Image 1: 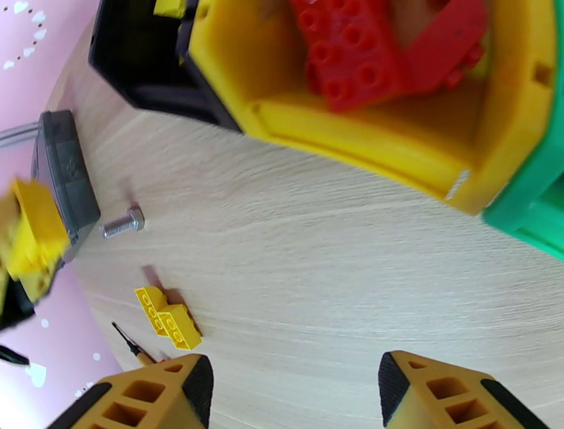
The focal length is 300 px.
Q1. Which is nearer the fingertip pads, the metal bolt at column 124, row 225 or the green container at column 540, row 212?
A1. green container

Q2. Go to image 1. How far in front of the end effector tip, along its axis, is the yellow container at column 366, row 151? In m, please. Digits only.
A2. 0.059

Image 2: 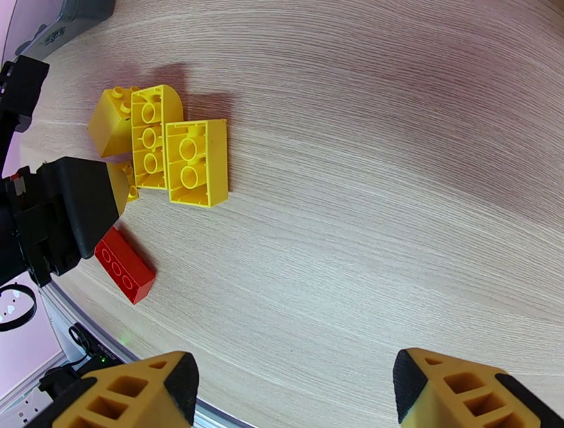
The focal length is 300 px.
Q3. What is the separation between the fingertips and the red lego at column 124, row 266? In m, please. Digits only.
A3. 0.188

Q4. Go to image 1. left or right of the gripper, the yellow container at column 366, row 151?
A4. right

